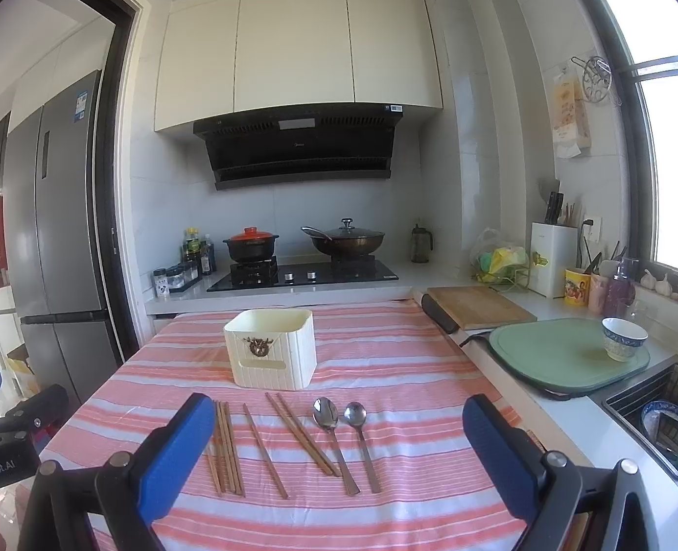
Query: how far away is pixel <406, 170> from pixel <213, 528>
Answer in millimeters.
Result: About 1638 mm apart.
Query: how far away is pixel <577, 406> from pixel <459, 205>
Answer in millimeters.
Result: About 926 mm apart.
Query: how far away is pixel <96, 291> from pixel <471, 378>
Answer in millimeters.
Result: About 1311 mm apart.
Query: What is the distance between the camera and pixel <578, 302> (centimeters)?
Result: Pixel <578, 302> sits about 74.1 cm away.
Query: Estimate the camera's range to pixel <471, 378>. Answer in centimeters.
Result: Pixel <471, 378> sits about 54.2 cm away.
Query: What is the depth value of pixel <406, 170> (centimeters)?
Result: Around 153.1 cm.
